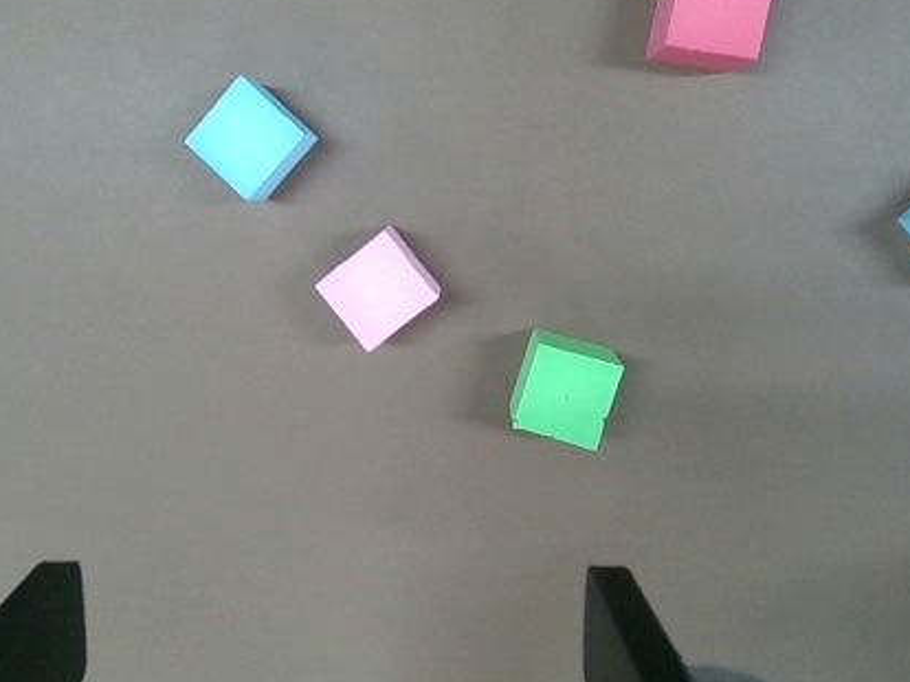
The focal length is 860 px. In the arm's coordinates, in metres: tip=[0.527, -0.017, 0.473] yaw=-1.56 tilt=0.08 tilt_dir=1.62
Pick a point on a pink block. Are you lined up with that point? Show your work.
Pink block: at (383, 284)
Where the gripper would land: (426, 317)
Offset right in the picture: about -0.027 m
Offset up in the picture: about 0.029 m
Picture right, in the arm's axes = (cos(yaw), sin(yaw)) = (cos(-1.56), sin(-1.56)) = (0.011, -1.000)
Picture up, in the arm's axes = (-sin(yaw), cos(yaw)) = (1.000, 0.011)
Move = offset right * picture right + offset up * picture up = -0.027 * (0.011, -1.000) + 0.029 * (1.000, 0.011) = (0.029, 0.027) m
Goal = tip + move = (0.527, -0.017) + (0.029, 0.027) = (0.556, 0.010) m
Length of the move = sqrt(0.029^2 + 0.027^2) = 0.040 m
Lined up (within 0.02 m)? 0.040 >= 0.02, so no
